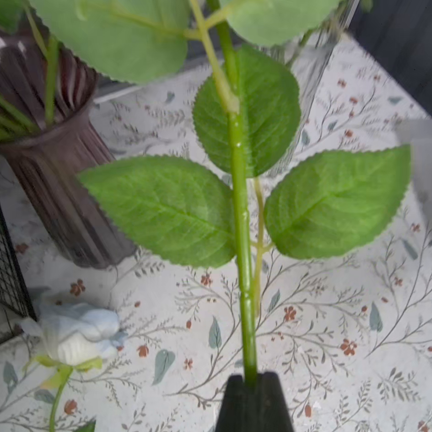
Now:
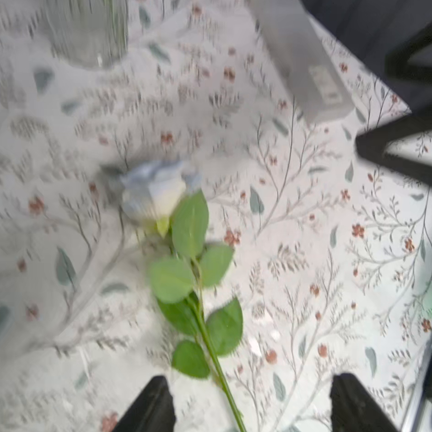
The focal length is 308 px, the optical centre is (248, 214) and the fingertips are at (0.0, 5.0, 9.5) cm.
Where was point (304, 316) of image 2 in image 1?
out of view
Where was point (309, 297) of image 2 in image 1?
out of view
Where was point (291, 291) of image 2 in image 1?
[398, 421]
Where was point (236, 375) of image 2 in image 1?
out of view
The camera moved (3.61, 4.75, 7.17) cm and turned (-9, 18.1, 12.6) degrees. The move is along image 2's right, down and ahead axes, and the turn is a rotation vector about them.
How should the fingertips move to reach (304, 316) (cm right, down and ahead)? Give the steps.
Match in image 1: out of view, so can't triangulate
Depth: about 32.5 cm
Right of the camera: about 5.9 cm
Down from the camera: about 10.1 cm
From the fingertips = (right, down, depth) - fingertips = (5.9, 10.1, 32.5) - (0.0, 5.0, 9.5) = (5.9, 5.1, 23.0) cm
Between the fingers? no
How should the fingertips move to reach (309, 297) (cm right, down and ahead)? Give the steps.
Match in image 1: out of view, so can't triangulate
Depth: about 33.4 cm
Right of the camera: about 6.6 cm
Down from the camera: about 8.4 cm
From the fingertips = (right, down, depth) - fingertips = (6.6, 8.4, 33.4) - (0.0, 5.0, 9.5) = (6.6, 3.4, 23.9) cm
Between the fingers? no
